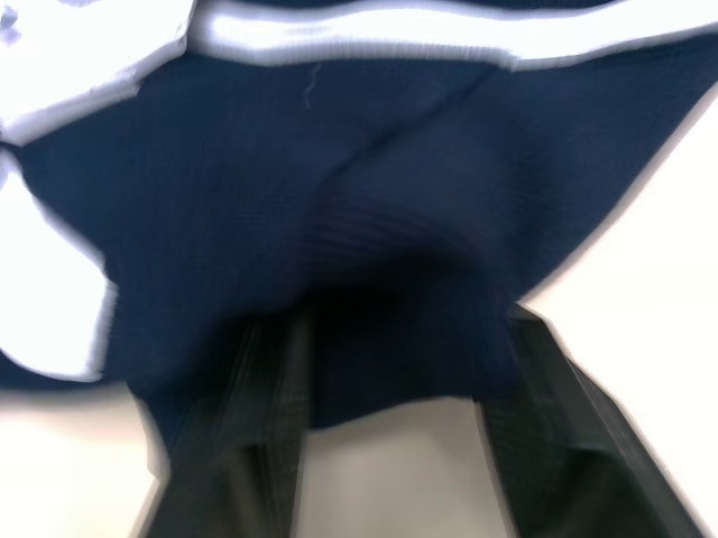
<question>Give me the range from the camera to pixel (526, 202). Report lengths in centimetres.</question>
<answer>9.2 centimetres</answer>
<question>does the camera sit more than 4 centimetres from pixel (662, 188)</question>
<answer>Yes</answer>
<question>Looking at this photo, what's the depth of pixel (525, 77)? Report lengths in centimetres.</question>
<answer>10.5 centimetres</answer>
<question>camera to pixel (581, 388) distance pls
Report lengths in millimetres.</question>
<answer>64 millimetres</answer>
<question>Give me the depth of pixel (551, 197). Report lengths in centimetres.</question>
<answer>9.4 centimetres</answer>
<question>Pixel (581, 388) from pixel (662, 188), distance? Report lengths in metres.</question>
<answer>0.064 metres</answer>
